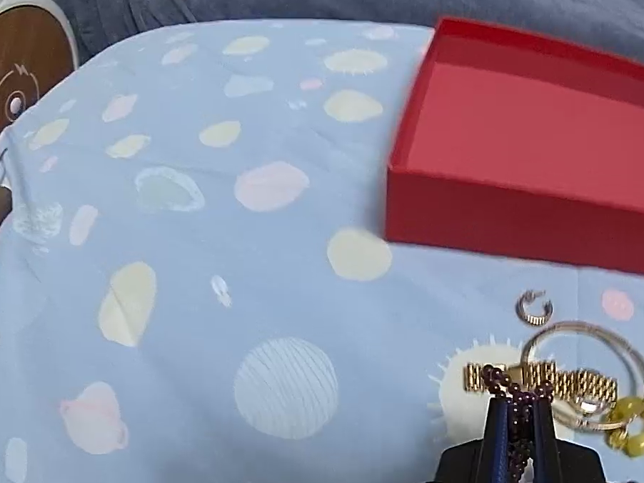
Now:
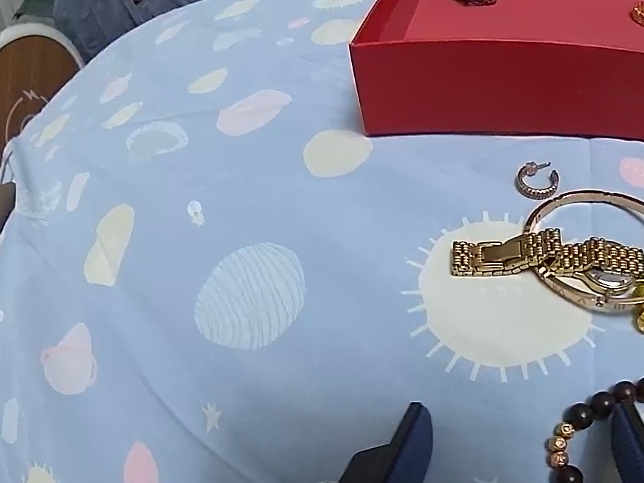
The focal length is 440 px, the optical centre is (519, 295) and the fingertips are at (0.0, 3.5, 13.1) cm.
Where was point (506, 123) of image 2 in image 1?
[510, 248]
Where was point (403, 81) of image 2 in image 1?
[428, 204]
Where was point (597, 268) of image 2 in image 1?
[580, 395]
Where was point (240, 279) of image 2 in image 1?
[276, 372]
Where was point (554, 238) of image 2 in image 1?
[549, 369]
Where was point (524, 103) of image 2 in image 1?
[529, 237]
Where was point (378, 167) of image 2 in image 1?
[398, 278]
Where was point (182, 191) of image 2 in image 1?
[204, 262]
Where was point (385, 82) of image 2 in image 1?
[411, 202]
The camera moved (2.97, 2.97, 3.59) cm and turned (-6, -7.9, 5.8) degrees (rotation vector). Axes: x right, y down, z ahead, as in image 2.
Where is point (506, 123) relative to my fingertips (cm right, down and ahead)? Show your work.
Same point in image 1: (510, 248)
Lens distortion: too large to triangulate
Estimated depth ≈ 19.1 cm
Right of the camera ≈ -0.6 cm
Down from the camera ≈ -7.9 cm
From the fingertips = (right, down, depth) − fingertips = (-0.6, -7.9, 19.1) − (0.0, 3.5, 13.1) = (-0.6, -11.4, 6.0) cm
If I closed now, would that point be between the fingertips? no
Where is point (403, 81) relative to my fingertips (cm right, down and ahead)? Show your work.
Same point in image 1: (428, 204)
Lens distortion: too large to triangulate
Estimated depth ≈ 16.7 cm
Right of the camera ≈ -4.9 cm
Down from the camera ≈ -9.1 cm
From the fingertips = (right, down, depth) − fingertips = (-4.9, -9.1, 16.7) − (0.0, 3.5, 13.1) = (-4.9, -12.6, 3.6) cm
If I closed now, would that point be between the fingertips? no
